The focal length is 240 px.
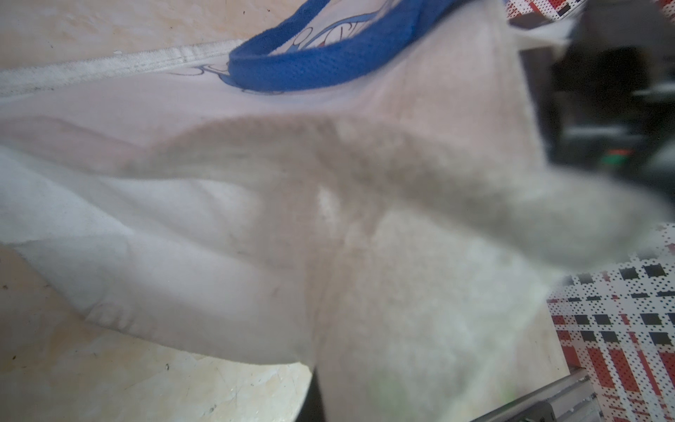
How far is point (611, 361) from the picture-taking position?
488mm

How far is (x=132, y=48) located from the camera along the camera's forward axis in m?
0.262

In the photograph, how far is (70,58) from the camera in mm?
228

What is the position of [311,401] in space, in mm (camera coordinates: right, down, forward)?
(-8, 50, 66)

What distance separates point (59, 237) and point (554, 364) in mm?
759

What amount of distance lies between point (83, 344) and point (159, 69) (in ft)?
0.857

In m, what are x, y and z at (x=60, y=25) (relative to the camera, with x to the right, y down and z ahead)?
(-0.278, -0.170, 0.234)

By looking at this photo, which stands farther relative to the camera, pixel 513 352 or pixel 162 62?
pixel 513 352

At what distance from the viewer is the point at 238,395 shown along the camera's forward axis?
0.209 metres

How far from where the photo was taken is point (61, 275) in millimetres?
173

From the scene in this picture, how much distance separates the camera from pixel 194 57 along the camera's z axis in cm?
29.7

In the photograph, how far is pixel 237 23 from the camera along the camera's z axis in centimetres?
35.2

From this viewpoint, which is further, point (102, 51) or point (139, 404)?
point (102, 51)

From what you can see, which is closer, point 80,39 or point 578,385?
point 80,39

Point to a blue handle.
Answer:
(328, 69)

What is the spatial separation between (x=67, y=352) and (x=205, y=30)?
0.356 m

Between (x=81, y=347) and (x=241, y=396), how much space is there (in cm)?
12.4

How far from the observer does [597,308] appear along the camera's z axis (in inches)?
20.34
